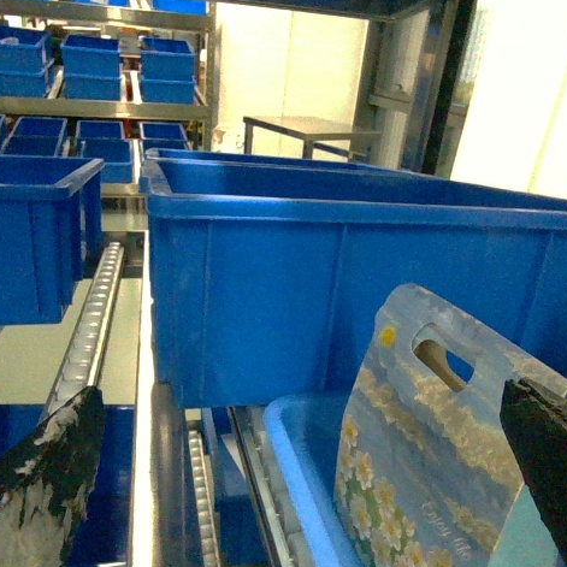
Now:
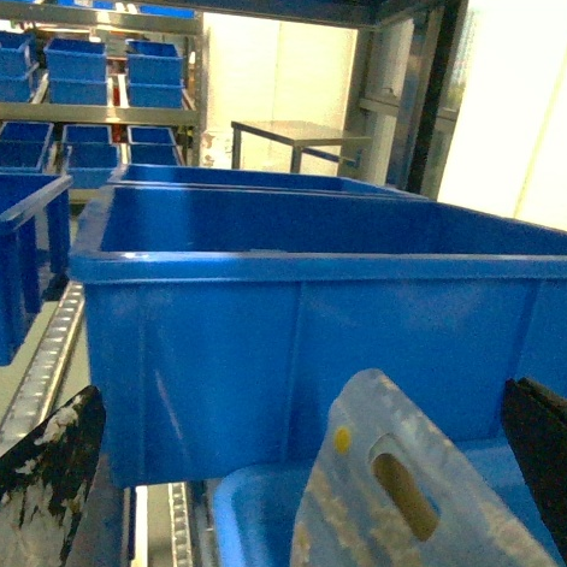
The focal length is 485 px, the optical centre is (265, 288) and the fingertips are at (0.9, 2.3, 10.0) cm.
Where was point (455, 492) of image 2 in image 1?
[486, 350]
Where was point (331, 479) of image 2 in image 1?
[378, 370]
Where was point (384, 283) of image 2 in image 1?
[411, 229]
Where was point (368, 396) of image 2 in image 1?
[409, 301]
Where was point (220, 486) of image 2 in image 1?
[268, 408]
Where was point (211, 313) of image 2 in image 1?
[266, 249]
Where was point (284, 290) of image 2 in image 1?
[328, 232]
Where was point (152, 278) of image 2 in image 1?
[219, 215]
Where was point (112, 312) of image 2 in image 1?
[181, 245]
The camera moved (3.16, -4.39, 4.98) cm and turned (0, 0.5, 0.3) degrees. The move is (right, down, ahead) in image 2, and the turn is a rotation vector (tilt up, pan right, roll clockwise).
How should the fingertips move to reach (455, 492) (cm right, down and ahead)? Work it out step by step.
Match in image 1: (486, 350)
Lens distortion: small
With the camera's turn undone = (486, 350) rotated by (0, -0.5, -0.3) degrees = (481, 349)
Parallax in y = 349 - 492 = -143 px
Pixels from centre = 349 - 288 = 61 px
Depth = (focal length * move down - pixels from centre * move ahead) / parallax = (485 * (-4.39) - 61 * 4.98) / (-143) = (-2129.15 - 303.78) / (-143) = -2432.93 / (-143) = 17.0 cm
Right of the camera ~ 6.7 cm
Down from the camera ~ 7.3 cm
From the fingertips = (right, down, depth) - fingertips = (6.7, 7.3, 17.0) - (0.9, 2.3, 10.0) = (5.8, 5.0, 7.0) cm
Is that point where the fingertips would close? no
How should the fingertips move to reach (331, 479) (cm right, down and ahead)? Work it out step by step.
Match in image 1: (378, 370)
Lens distortion: small
With the camera's turn undone = (378, 370) rotated by (0, -0.5, -0.3) degrees = (374, 369)
Parallax in y = 369 - 479 = -110 px
Pixels from centre = 369 - 288 = 81 px
Depth = (focal length * move down - pixels from centre * move ahead) / parallax = (485 * (-4.39) - 81 * 4.98) / (-110) = (-2129.15 - 403.38) / (-110) = -2532.53 / (-110) = 23.0 cm
Right of the camera ~ 3.2 cm
Down from the camera ~ 9.2 cm
From the fingertips = (right, down, depth) - fingertips = (3.2, 9.2, 23.0) - (0.9, 2.3, 10.0) = (2.3, 6.9, 13.0) cm
Is that point where the fingertips would close? no
